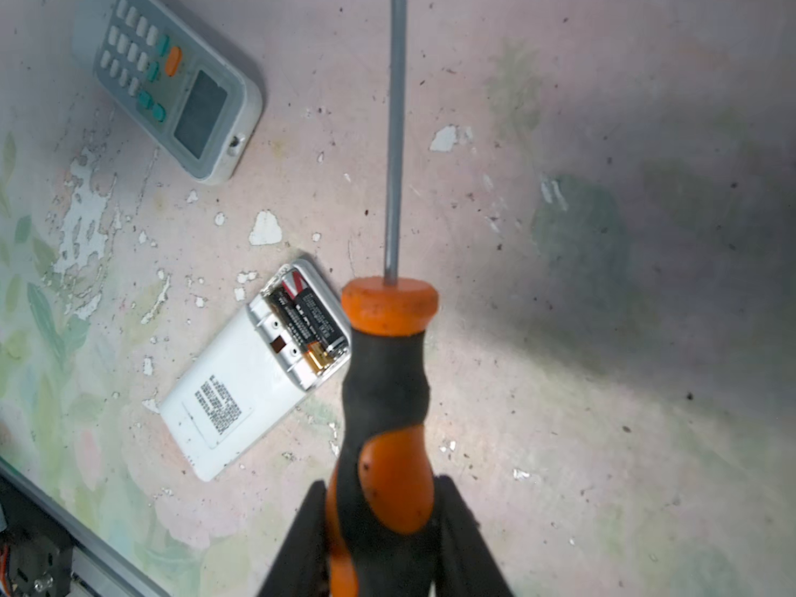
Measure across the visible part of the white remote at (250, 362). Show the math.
Real size ≈ 5.4 cm
Edge pixels: (222, 328), (290, 409)
Apparent size = √((290 − 222)² + (409 − 328)²) = 106 px
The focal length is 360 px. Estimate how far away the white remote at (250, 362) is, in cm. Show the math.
Depth = focal length × real size / apparent size = 360 × 5.4 / 106 = 18.3 cm
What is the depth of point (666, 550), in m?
0.139
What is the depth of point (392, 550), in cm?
6.5
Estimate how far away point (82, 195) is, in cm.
24.7
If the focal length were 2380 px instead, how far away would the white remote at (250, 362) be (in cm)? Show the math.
Depth = focal length × real size / apparent size = 2380 × 5.4 / 106 = 121.2 cm
